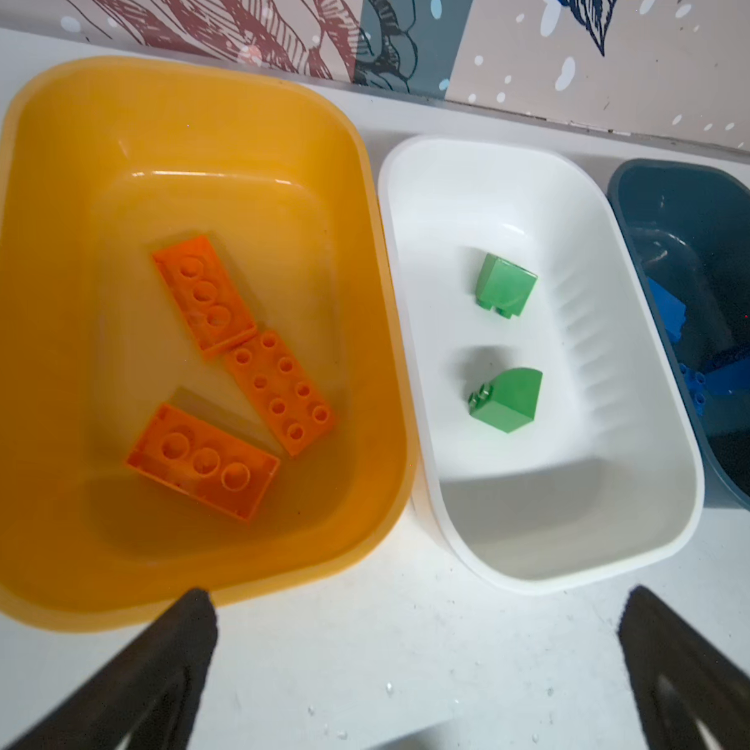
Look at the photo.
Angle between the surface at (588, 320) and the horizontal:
84°
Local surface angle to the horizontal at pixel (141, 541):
1°
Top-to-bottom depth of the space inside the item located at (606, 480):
6 cm
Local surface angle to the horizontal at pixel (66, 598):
81°
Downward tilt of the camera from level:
67°
